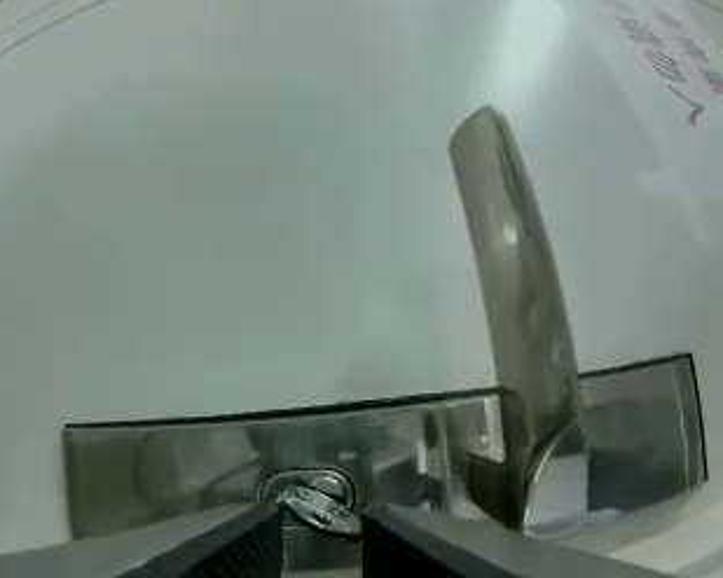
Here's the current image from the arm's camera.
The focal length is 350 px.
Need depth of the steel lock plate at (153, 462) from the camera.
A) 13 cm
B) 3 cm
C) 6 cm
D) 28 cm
A
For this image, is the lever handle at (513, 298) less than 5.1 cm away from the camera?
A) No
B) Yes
A
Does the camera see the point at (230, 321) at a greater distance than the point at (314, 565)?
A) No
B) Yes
B
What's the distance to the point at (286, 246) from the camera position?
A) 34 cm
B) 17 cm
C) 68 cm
B
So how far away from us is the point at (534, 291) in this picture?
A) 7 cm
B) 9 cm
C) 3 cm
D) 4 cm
B
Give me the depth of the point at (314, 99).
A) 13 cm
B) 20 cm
B
